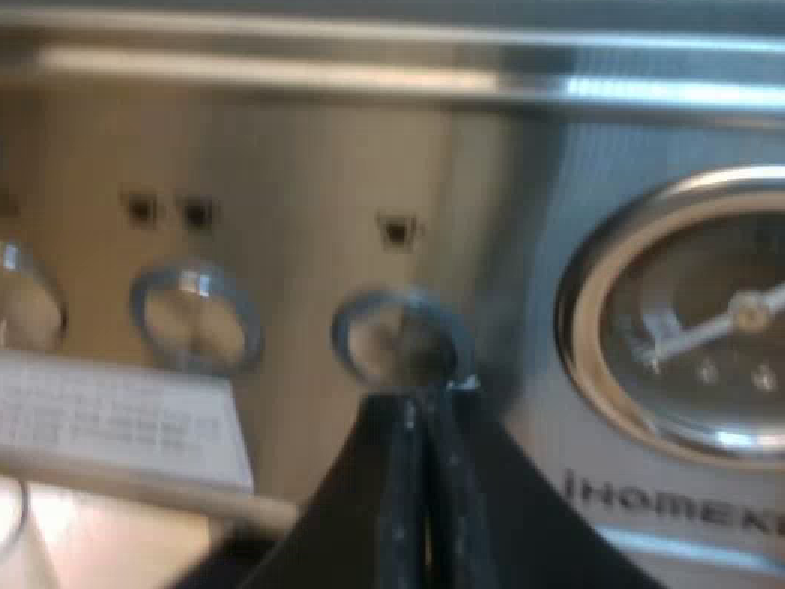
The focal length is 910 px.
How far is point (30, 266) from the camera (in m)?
0.135
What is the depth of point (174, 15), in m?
0.108
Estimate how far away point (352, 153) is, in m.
0.112
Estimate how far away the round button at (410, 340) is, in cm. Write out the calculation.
Real size ≈ 2.0 cm
Endpoints: (331, 340), (470, 340)
Size in pixels = 470 − 331 = 139 px
Depth = focal length × real size ÷ size in pixels = 910 × 2.0 ÷ 139 = 13.1 cm
